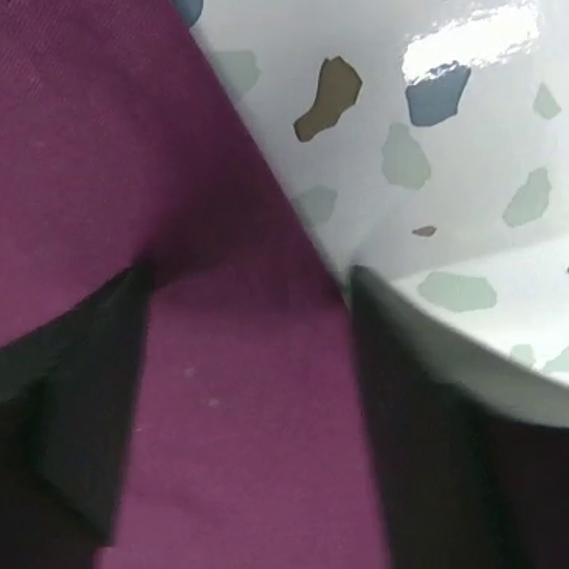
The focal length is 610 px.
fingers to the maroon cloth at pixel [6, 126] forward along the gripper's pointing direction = 12mm
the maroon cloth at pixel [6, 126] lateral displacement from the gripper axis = 50mm left
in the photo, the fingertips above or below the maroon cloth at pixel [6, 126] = below
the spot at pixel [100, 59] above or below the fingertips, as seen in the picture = above
